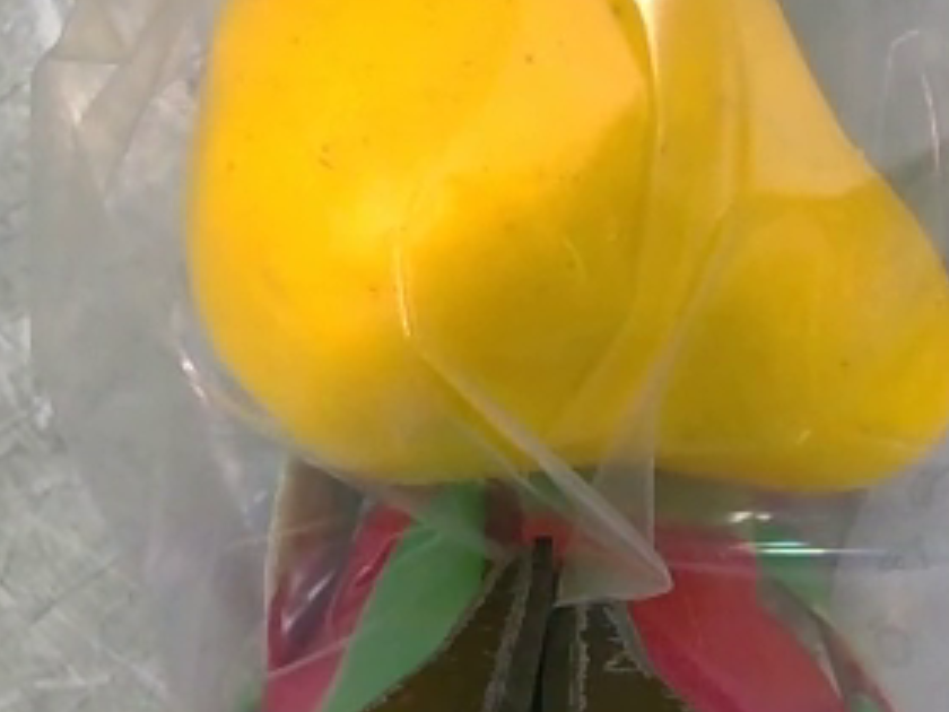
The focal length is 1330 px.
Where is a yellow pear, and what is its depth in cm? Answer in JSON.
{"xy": [533, 205], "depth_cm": 12.5}
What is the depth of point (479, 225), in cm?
12.4
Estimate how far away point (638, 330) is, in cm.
13.2
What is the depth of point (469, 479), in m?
0.140
